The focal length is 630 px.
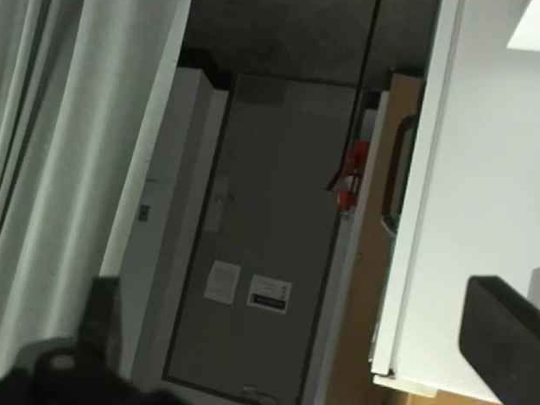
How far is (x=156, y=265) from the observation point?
3.67m

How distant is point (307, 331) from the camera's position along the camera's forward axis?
3529 mm

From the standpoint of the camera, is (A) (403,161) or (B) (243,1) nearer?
(A) (403,161)

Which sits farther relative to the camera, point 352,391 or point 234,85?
point 234,85

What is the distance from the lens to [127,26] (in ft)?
9.47

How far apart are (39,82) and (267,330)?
1.81 m

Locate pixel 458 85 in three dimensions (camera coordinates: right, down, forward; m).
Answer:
(0.442, -0.281, 1.629)

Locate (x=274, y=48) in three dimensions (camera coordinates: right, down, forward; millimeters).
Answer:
(14, -842, 3546)

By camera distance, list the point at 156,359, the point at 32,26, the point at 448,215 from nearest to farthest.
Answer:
the point at 448,215
the point at 32,26
the point at 156,359

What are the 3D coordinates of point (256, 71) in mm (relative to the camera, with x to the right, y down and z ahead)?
(-92, -791, 3879)

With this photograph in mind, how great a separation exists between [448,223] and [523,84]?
0.37 m

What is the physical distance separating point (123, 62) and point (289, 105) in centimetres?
127.4

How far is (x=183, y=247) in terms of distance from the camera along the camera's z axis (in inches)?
149.38

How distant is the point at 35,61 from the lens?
9.620 ft

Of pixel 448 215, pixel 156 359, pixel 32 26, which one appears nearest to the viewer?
pixel 448 215

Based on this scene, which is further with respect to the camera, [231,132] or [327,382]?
[231,132]

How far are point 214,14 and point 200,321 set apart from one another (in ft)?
5.61

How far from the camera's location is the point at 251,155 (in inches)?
151.90

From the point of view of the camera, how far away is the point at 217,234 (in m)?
3.77

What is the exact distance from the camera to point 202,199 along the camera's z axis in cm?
383.9

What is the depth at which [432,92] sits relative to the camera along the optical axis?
5.373ft

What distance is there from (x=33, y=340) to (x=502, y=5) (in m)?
2.20

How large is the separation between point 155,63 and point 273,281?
55.29 inches
